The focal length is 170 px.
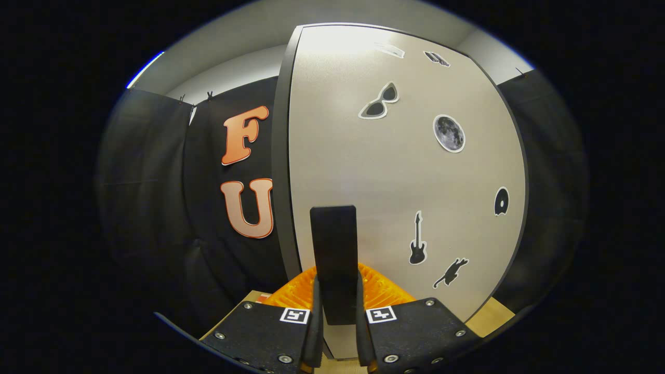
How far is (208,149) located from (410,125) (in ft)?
3.346

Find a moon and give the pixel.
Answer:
(449, 133)

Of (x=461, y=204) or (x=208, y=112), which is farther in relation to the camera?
(x=208, y=112)

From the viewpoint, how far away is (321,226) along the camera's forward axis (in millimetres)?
111

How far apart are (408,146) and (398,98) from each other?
6.0 centimetres

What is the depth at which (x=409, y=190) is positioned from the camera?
144 millimetres

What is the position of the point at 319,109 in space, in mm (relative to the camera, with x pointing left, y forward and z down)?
(18, 142, -92)

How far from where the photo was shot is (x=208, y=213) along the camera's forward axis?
746 mm

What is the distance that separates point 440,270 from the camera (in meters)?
0.150

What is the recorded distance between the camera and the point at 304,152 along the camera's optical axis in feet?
0.479

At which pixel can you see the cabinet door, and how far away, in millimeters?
(395, 177), 144 millimeters

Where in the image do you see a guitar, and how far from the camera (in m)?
(417, 246), 0.148 m

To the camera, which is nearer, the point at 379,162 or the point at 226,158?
the point at 379,162

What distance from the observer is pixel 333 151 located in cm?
14.5

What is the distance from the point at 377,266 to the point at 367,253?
0.020 meters

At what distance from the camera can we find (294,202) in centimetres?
14.8

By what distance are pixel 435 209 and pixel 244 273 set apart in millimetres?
1023

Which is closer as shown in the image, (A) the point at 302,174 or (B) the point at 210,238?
(A) the point at 302,174

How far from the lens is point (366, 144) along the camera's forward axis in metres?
0.143

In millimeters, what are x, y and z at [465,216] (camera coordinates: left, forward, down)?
(-137, 144, 28)
